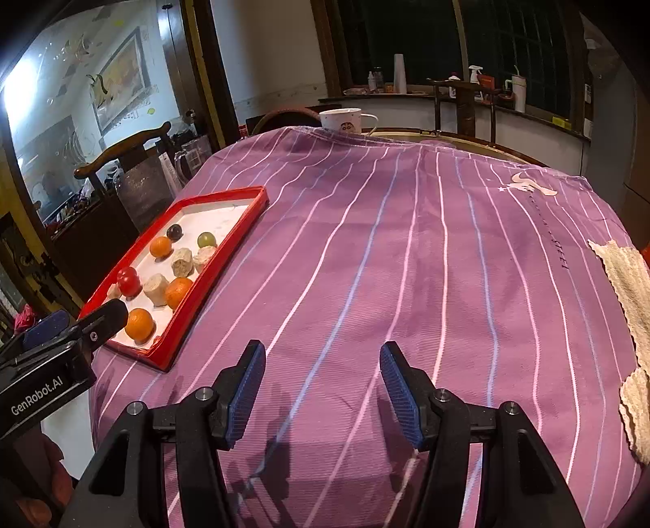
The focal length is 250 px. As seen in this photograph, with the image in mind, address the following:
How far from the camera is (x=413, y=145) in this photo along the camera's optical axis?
48.9 centimetres

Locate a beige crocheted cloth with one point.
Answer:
(629, 309)

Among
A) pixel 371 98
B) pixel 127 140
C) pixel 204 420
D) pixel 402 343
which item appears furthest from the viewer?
pixel 371 98

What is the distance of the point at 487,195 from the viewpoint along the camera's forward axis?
1.028ft

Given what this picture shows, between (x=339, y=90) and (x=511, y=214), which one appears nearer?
(x=511, y=214)

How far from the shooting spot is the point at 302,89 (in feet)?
4.545

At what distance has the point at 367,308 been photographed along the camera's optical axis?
205 millimetres

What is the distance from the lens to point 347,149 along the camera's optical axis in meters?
0.522

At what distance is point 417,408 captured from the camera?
0.230 feet

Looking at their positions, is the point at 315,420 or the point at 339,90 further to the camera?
the point at 339,90

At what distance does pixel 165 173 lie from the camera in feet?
1.479

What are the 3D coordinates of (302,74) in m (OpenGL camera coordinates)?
(-0.126, 1.442, -1.296)

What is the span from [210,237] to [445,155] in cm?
48.9

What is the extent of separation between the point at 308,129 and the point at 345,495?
63.6 centimetres

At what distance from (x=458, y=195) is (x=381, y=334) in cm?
26.6

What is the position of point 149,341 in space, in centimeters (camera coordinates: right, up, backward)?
(-17.7, -6.3, -21.0)

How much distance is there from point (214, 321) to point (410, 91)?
68.78 inches

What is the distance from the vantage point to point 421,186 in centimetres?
34.1
